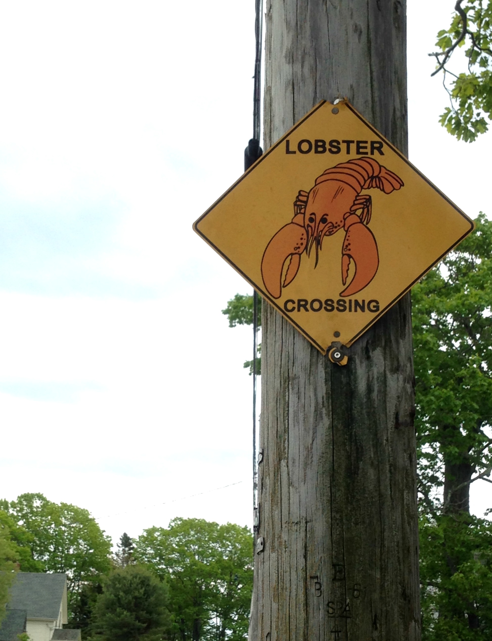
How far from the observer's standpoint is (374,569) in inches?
81.2

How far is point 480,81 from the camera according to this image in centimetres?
769

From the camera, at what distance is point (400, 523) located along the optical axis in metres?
2.12

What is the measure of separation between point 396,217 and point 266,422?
0.79 m

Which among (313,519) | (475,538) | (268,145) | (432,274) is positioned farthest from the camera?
(432,274)

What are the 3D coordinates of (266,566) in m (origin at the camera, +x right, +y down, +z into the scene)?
(0.06, 0.73, 2.18)

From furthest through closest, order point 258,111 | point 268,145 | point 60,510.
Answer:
point 60,510, point 258,111, point 268,145

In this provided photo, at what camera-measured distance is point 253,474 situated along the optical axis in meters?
2.51

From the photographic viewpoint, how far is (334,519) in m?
2.09

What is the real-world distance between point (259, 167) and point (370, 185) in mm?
374

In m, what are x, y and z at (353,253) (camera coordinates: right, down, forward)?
(0.35, -0.22, 2.36)

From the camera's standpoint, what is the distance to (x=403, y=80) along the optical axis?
98.6 inches

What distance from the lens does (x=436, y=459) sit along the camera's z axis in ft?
82.8

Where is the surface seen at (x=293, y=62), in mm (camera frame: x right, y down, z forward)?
(163, -876, 2482)

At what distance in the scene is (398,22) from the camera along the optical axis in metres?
2.52

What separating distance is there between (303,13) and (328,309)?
40.4 inches

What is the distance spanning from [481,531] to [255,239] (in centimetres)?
2146

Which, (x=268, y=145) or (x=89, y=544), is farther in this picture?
(x=89, y=544)

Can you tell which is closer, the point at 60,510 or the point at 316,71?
the point at 316,71

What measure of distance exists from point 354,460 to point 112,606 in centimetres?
6182

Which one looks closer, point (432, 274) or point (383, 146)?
point (383, 146)

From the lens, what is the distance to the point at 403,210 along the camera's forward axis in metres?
2.39

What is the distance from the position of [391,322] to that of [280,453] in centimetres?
54
